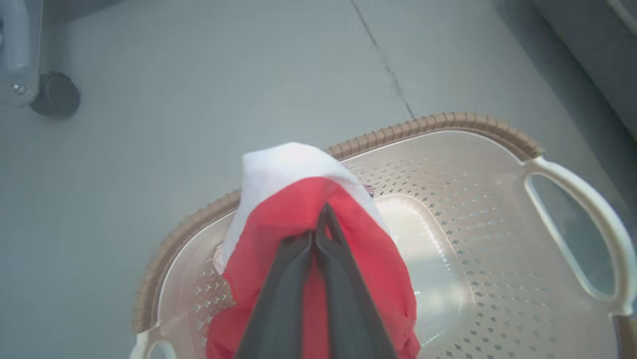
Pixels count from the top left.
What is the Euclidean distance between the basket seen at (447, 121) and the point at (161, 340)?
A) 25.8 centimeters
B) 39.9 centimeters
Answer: A) 25.8 centimeters
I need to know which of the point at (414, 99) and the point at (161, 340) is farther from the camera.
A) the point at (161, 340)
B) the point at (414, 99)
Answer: B) the point at (414, 99)
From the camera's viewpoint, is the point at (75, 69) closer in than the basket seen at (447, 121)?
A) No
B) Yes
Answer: A) No
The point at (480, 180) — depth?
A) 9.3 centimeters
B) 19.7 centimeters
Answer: B) 19.7 centimeters
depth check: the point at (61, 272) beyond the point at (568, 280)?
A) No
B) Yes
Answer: B) Yes
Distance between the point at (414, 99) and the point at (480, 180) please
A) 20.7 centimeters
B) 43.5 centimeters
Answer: A) 20.7 centimeters
